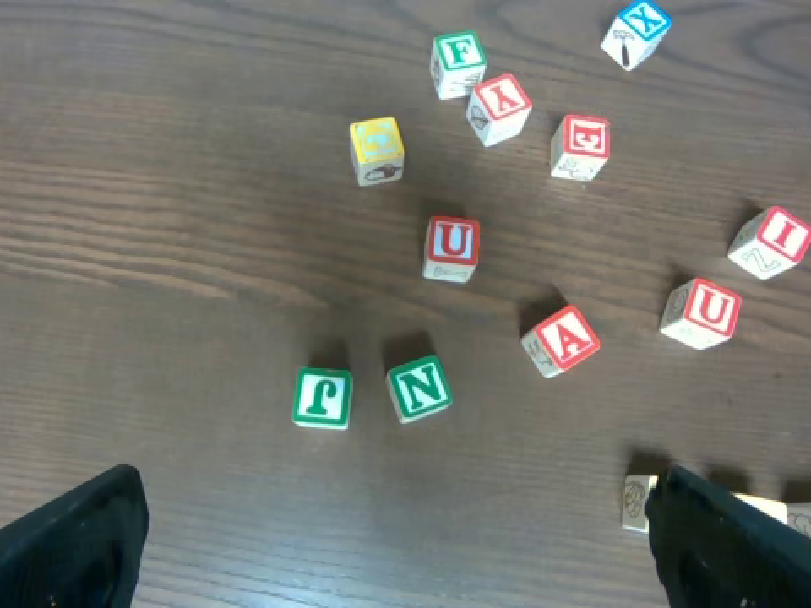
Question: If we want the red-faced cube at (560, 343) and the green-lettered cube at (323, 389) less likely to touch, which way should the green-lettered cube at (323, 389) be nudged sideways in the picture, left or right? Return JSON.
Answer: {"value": "left"}

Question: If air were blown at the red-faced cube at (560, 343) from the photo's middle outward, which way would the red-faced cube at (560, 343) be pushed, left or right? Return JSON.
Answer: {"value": "right"}

